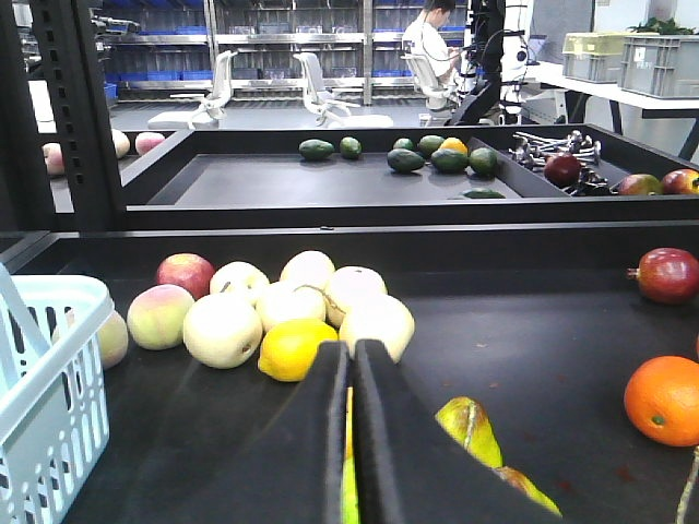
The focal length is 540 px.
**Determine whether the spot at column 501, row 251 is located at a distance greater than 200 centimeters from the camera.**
no

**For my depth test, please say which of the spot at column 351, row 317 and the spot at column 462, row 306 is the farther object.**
the spot at column 462, row 306

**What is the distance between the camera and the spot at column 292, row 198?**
around 120 centimeters

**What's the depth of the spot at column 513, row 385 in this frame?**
around 58 centimeters

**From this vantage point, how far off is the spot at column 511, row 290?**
around 78 centimeters

